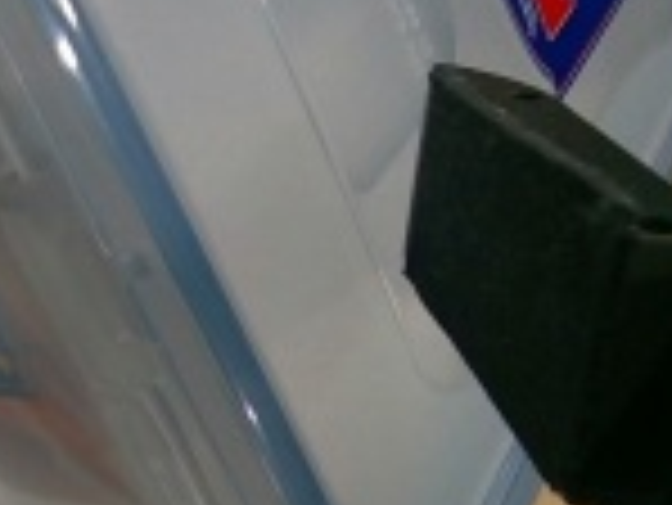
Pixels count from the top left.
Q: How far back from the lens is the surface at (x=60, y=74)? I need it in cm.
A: Roughly 8.6 centimetres.
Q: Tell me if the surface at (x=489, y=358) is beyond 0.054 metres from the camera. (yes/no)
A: Yes.
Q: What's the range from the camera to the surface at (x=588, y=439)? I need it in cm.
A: Roughly 9.1 centimetres.
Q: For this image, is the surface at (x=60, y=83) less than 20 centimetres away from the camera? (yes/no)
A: Yes.
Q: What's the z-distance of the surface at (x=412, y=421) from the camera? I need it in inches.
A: Roughly 6.1 inches.
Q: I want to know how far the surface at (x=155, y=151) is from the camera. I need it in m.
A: Roughly 0.091 metres.
